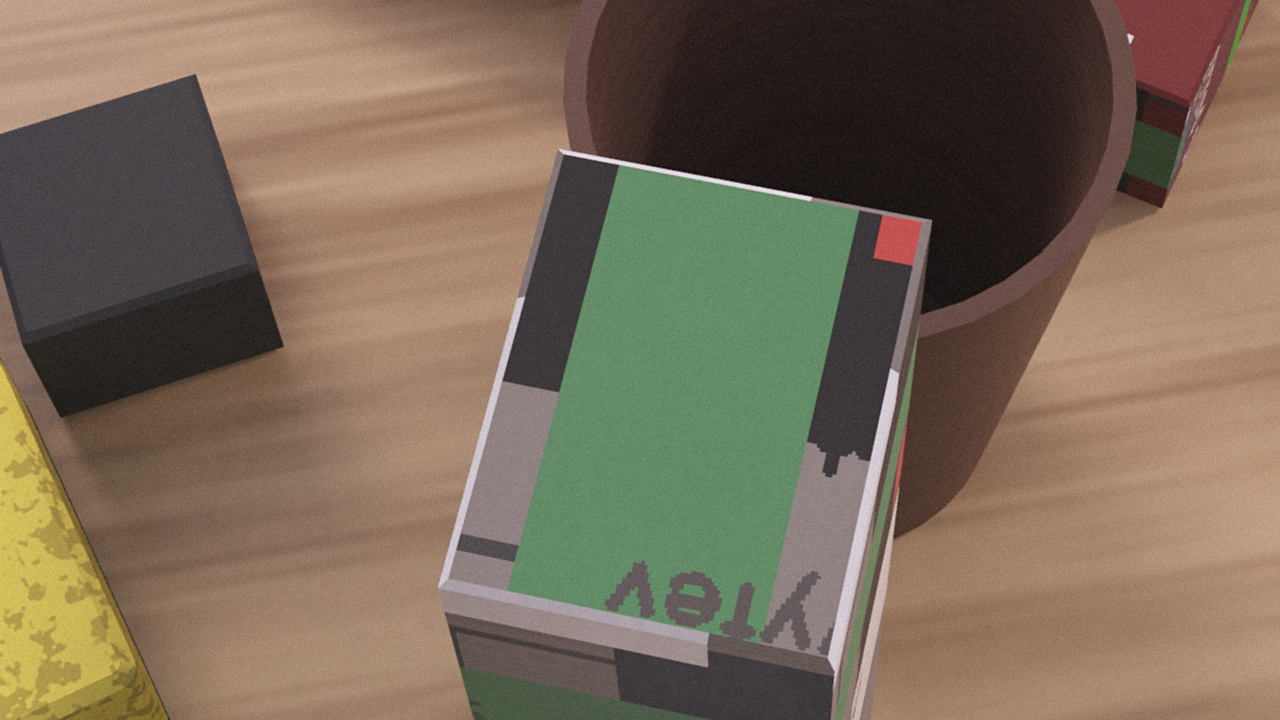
How far from the camera would you say pixel x=398, y=320 is (cm)? Return JSON.
=> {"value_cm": 49.7}
What's the distance to the block at x=128, y=248 from the camera position (cm)? Return JSON.
=> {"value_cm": 46.9}
What distance is there between pixel x=1042, y=139 and the block at x=128, y=248 (cm)? Return JSON.
=> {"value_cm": 14.3}
